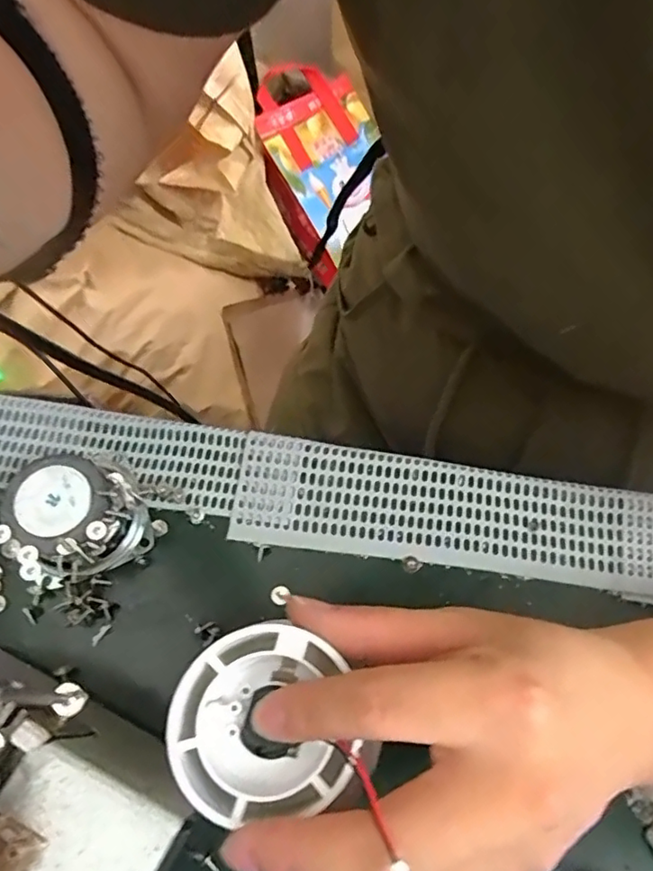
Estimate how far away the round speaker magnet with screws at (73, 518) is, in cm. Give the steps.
Edges: (0, 528), (153, 528)
Physical size: about 7.1 cm
Apparent size = 153 - 0 = 153 px
Focal length: about 550 px
Depth = focal length * physical size / apparent size = 550 * 7.1 / 153 = 25.5 cm
